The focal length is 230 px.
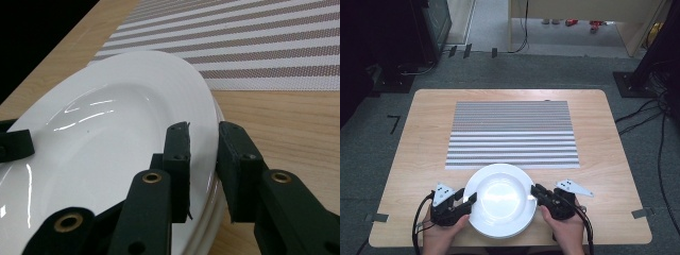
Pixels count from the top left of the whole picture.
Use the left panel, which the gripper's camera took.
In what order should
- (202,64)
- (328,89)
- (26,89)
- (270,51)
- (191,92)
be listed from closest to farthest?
(191,92) < (328,89) < (270,51) < (202,64) < (26,89)

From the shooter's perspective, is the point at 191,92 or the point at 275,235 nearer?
the point at 275,235

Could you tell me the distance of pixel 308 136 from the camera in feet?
0.472

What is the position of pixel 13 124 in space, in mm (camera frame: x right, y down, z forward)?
(-148, -3, 226)

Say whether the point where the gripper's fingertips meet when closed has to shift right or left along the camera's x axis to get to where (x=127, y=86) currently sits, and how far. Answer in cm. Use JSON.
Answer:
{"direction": "left", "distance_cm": 5.1}

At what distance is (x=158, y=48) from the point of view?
0.985 ft

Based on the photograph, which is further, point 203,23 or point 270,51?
point 203,23

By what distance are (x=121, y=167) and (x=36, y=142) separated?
0.299ft

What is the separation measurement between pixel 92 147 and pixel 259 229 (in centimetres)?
16.7

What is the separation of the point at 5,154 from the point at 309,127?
0.233 m

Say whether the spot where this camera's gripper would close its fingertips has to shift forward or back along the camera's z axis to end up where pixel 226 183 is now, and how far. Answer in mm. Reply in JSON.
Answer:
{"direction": "back", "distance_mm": 31}

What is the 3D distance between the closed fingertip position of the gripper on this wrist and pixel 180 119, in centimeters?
2.2

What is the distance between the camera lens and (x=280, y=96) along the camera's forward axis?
0.172m

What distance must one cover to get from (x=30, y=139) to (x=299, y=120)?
215mm

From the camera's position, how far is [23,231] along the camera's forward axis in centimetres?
18.5

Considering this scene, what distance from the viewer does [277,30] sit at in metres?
0.215

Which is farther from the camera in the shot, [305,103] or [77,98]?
[77,98]

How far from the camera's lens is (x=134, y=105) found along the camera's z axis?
191 millimetres

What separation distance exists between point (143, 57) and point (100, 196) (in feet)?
0.379

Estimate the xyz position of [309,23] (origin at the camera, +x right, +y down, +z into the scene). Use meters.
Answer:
(0.128, -0.096, 0.202)

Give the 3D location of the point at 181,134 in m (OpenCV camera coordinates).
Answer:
(0.004, 0.003, 0.090)

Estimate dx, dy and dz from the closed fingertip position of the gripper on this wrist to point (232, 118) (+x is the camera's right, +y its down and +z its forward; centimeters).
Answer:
(3.4, -1.4, 7.0)

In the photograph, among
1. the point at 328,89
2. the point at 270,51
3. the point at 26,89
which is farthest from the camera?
the point at 26,89

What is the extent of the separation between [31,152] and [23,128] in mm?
29

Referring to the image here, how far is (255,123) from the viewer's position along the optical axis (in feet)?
0.553

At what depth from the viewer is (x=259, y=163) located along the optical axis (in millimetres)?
70

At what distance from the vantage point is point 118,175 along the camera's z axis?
6.96 inches
